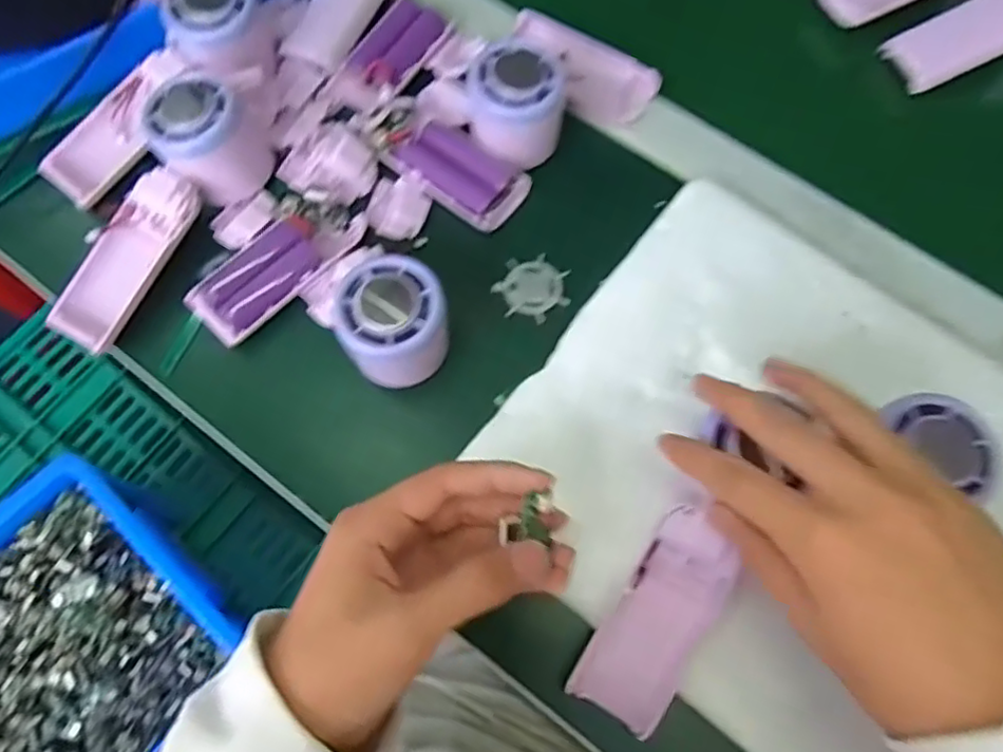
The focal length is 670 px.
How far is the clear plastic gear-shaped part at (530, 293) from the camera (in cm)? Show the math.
Opposite edges: (490, 289), (564, 288)
True span ≈ 4.3 cm
Apparent span = √((564 − 490)² + (289 − 288)²) = 74 px
Distance from the camera = focal length × true span ÷ apparent span = 670 × 4.3 ÷ 74 = 38.9 cm
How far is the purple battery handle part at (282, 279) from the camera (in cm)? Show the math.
Opposite edges: (217, 338), (362, 214)
True span ≈ 11.0 cm
Apparent span = √((362 − 217)² + (338 − 214)²) = 191 px
Distance from the camera = focal length × true span ÷ apparent span = 670 × 11.0 ÷ 191 = 38.6 cm
